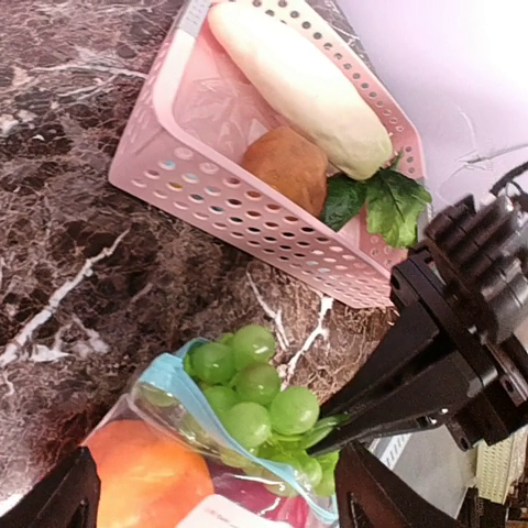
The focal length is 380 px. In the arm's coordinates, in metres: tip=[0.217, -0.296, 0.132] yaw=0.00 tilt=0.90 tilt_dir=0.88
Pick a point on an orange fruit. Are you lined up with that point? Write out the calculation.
Orange fruit: at (156, 479)
Spot straight below the gripper: (112, 424)
Gap right in the picture ≈ 0.010 m
Gap up in the picture ≈ -0.022 m
Picture right, in the arm's axes = (cos(yaw), sin(yaw)) = (cos(0.00), sin(0.00)) = (1.000, 0.000)
Picture up, in the arm's axes = (-sin(yaw), cos(yaw)) = (0.000, 1.000)
Move = gap right · picture right + gap up · picture up = 0.010 · (1.000, 0.000) + (-0.022) · (0.000, 1.000) = (0.010, -0.022) m
Target = tip + move = (0.217, -0.296) + (0.010, -0.022) = (0.227, -0.318) m
Distance to move = √(0.010² + (-0.022)²) = 0.024 m
Lined up (within 0.02 m)? 0.024 ≥ 0.02, so no
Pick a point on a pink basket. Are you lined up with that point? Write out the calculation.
Pink basket: at (198, 116)
Spot straight below the gripper: (112, 424)
Gap right in the picture ≈ 0.075 m
Gap up in the picture ≈ 0.200 m
Picture right, in the arm's axes = (cos(yaw), sin(yaw)) = (cos(0.00), sin(0.00)) = (1.000, 0.000)
Picture up, in the arm's axes = (-sin(yaw), cos(yaw)) = (0.000, 1.000)
Move = gap right · picture right + gap up · picture up = 0.075 · (1.000, 0.000) + 0.200 · (0.000, 1.000) = (0.075, 0.200) m
Target = tip + move = (0.217, -0.296) + (0.075, 0.200) = (0.292, -0.096) m
Distance to move = √(0.075² + 0.200²) = 0.214 m
Lined up (within 0.02 m)? 0.214 ≥ 0.02, so no
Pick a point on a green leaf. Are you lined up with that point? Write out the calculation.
Green leaf: at (396, 198)
Spot straight below the gripper: (112, 424)
Gap right in the picture ≈ 0.262 m
Gap up in the picture ≈ 0.164 m
Picture right, in the arm's axes = (cos(yaw), sin(yaw)) = (cos(0.00), sin(0.00)) = (1.000, 0.000)
Picture up, in the arm's axes = (-sin(yaw), cos(yaw)) = (0.000, 1.000)
Move = gap right · picture right + gap up · picture up = 0.262 · (1.000, 0.000) + 0.164 · (0.000, 1.000) = (0.262, 0.164) m
Target = tip + move = (0.217, -0.296) + (0.262, 0.164) = (0.479, -0.132) m
Distance to move = √(0.262² + 0.164²) = 0.309 m
Lined up (within 0.02 m)? 0.309 ≥ 0.02, so no
